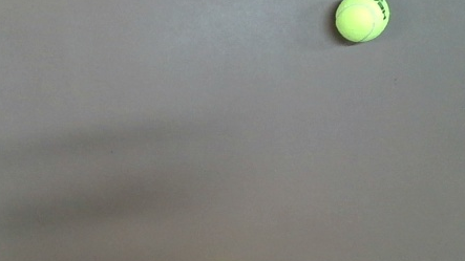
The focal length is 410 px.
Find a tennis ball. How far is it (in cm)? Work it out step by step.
Position in the image: (363, 13)
Edges: (336, 16), (388, 16)
Apparent size = 388 - 336 = 52 px
Real size ~ 6.5 cm
Distance from the camera = focal length * real size / apparent size = 410 * 6.5 / 52 = 51.2 cm
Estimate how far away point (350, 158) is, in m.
0.62
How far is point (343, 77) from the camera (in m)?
0.60
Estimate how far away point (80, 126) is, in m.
0.61
